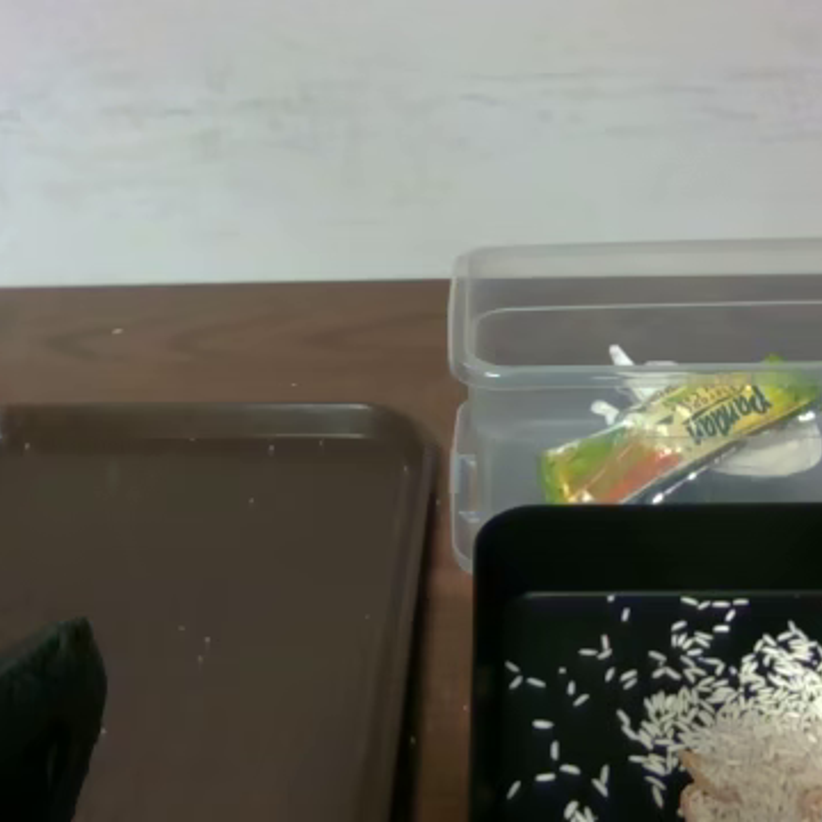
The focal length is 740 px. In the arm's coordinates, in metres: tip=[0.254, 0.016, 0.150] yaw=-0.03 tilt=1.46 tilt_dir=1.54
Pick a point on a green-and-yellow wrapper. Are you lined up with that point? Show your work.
Green-and-yellow wrapper: pixel (695, 421)
Going straight down, the gripper lands: below the picture
Offset right in the picture ≈ 0.107 m
Offset up in the picture ≈ 0.234 m
Picture right, in the arm's axes = (cos(yaw), sin(yaw)) = (cos(-0.03), sin(-0.03)) = (1.000, -0.030)
Picture up, in the arm's axes = (-sin(yaw), cos(yaw)) = (0.030, 1.000)
Move = offset right × picture right + offset up × picture up = 0.107 × (1.000, -0.030) + 0.234 × (0.030, 1.000) = (0.114, 0.231) m
New position = tip + move = (0.254, 0.016) + (0.114, 0.231) = (0.368, 0.247) m
Length of the move = √(0.114² + 0.231²) = 0.258 m
Lined up (within 0.02 m)? 0.258 ≥ 0.02, so no
